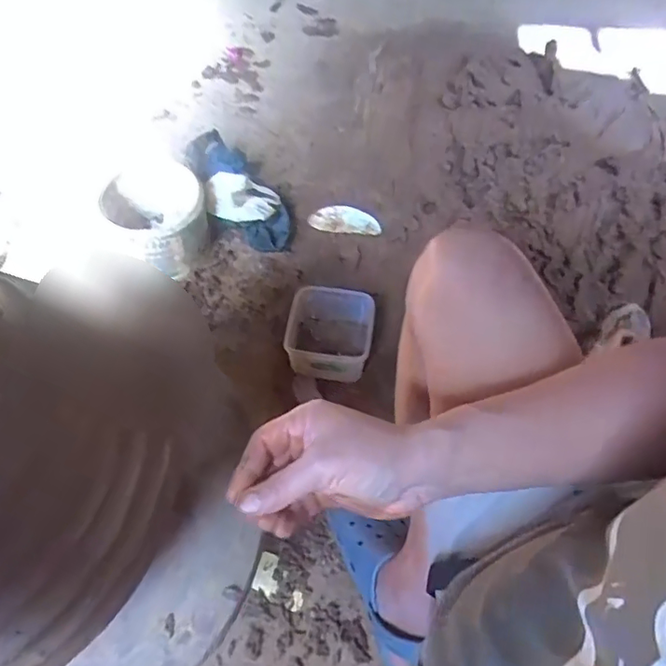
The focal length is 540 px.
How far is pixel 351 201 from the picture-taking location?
3.493 feet

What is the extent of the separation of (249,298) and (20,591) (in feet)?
2.270

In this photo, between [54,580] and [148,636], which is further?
[148,636]

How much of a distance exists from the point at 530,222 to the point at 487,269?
1.417ft

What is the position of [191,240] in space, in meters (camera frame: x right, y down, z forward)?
(-0.247, -0.162, 0.941)

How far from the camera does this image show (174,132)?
1.273m

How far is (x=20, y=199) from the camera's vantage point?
4.665 ft

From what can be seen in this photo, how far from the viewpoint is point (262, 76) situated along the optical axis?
125.8cm

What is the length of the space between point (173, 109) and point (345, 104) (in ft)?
1.355

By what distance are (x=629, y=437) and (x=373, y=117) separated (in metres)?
0.980

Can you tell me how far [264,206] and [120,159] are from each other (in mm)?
586

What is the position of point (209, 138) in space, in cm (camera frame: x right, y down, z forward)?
(-23.1, -36.3, 100.8)

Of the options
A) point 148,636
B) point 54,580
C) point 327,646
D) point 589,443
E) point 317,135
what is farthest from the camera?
point 317,135

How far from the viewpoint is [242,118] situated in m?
1.216

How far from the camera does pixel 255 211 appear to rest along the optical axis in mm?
925

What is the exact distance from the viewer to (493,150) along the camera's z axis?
0.976 m

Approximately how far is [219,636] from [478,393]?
31.7cm

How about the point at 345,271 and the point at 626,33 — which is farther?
the point at 626,33

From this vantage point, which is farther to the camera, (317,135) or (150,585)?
(317,135)

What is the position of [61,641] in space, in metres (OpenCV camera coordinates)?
(-0.156, 0.177, 0.310)

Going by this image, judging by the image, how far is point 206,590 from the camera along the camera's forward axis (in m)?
0.477

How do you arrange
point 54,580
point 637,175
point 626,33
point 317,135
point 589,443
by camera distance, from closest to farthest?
point 54,580 < point 589,443 < point 637,175 < point 317,135 < point 626,33

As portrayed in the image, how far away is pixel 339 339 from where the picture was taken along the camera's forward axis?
0.935 m
